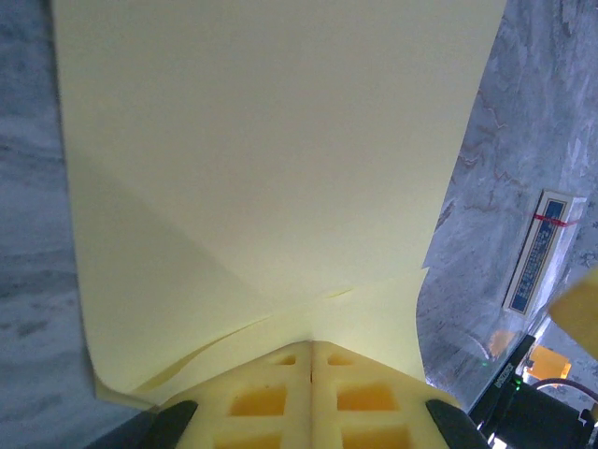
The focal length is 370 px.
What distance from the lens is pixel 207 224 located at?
60mm

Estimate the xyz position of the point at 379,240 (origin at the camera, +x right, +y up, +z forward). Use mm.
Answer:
(21, -4, 103)

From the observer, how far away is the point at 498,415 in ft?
1.126

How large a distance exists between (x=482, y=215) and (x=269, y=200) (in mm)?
130

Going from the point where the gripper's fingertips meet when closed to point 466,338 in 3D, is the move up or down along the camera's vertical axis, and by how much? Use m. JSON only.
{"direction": "down", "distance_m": 0.032}

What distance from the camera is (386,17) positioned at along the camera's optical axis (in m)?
0.076

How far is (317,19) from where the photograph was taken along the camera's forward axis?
0.207 feet

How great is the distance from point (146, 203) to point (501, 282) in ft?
0.794

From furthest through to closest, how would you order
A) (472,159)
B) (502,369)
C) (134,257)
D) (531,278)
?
1. (502,369)
2. (531,278)
3. (472,159)
4. (134,257)

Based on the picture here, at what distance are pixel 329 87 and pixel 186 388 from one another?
0.062 meters

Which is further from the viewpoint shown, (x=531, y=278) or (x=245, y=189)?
(x=531, y=278)

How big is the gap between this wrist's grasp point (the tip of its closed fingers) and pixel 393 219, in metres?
0.046

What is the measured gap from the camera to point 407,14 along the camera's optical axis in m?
0.081

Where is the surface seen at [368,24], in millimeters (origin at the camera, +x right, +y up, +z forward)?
(13, 40, 73)

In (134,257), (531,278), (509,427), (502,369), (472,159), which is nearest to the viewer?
(134,257)

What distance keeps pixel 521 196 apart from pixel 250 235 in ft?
0.631

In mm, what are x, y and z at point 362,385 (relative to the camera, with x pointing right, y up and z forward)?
(11, -31, 70)

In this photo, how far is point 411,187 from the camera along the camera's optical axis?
0.351 ft

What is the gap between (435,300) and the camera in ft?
0.508

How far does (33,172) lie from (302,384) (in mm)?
54

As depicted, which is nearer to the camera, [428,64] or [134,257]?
[134,257]

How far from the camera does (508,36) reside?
125mm

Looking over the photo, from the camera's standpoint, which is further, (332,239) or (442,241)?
(442,241)

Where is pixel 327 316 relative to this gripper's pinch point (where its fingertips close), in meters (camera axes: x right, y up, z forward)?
(0.005, 0.011, 0.002)

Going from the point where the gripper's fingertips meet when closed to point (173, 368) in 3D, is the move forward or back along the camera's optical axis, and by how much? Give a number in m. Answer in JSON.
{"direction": "back", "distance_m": 0.028}

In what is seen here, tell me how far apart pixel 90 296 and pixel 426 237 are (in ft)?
0.344

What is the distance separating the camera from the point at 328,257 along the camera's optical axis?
0.088 metres
